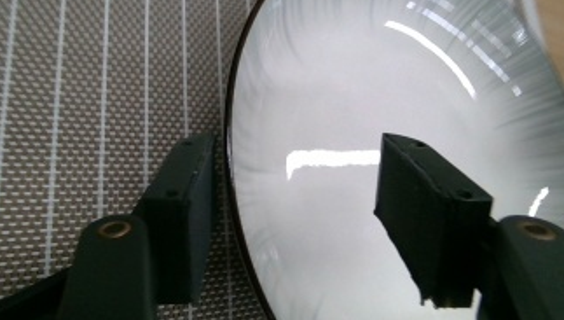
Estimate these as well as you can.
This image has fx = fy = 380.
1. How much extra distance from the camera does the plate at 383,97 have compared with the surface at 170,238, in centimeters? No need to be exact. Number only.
9
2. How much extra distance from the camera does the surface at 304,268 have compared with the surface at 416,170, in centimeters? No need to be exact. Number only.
4
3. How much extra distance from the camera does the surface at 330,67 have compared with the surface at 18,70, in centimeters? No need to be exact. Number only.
4
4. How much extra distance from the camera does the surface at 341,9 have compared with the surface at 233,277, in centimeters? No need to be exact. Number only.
3
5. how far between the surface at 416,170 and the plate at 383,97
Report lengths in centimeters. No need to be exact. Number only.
9
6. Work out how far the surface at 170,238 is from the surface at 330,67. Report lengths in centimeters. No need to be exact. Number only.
10
